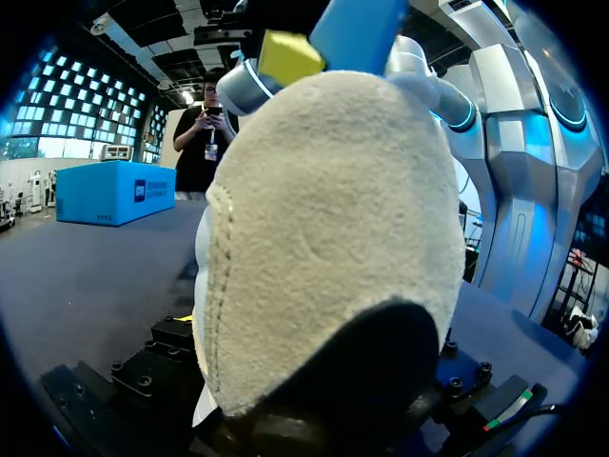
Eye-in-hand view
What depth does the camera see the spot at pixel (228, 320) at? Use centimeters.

4.1 centimeters

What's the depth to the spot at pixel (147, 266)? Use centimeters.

18.2 centimeters

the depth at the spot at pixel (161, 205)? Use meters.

0.514 meters

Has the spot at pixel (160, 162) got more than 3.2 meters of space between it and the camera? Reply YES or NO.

NO

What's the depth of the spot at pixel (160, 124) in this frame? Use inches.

157.4 inches

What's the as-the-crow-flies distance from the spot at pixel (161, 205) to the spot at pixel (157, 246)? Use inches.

14.4 inches

